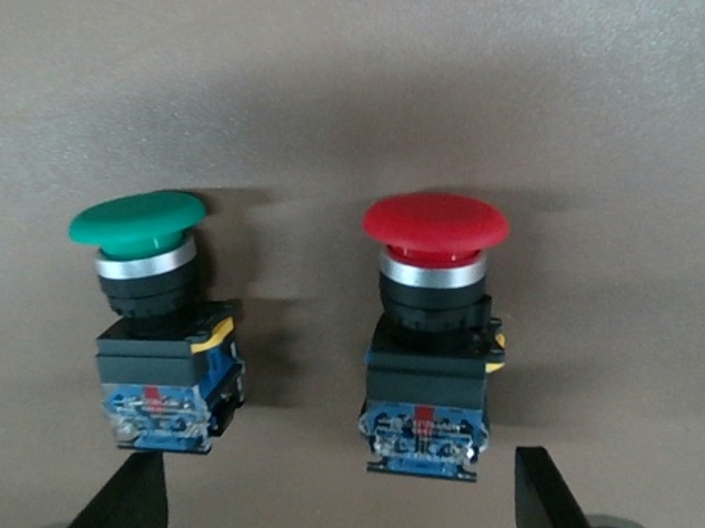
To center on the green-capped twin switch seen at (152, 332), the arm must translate left.
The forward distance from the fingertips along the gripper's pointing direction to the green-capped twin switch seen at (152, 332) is 0.022 m.
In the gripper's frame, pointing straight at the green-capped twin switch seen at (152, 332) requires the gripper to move up.
